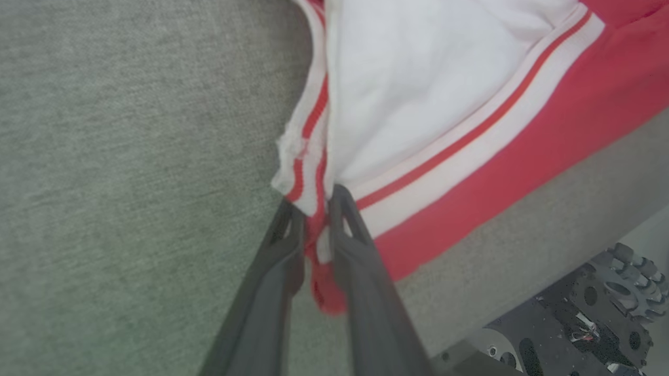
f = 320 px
So how far away from us is the garment seen at (x=439, y=76) in this picture?
A) 0.113 metres
B) 0.171 metres
Answer:
A
How much distance separates the camera from the spot at pixel (x=589, y=278)?
A) 0.881 metres
B) 1.781 metres
C) 0.436 metres
Answer:
C
Need depth of the spot at pixel (x=512, y=268) from the camera.
A) 0.153 metres
B) 0.103 metres
Answer:
A
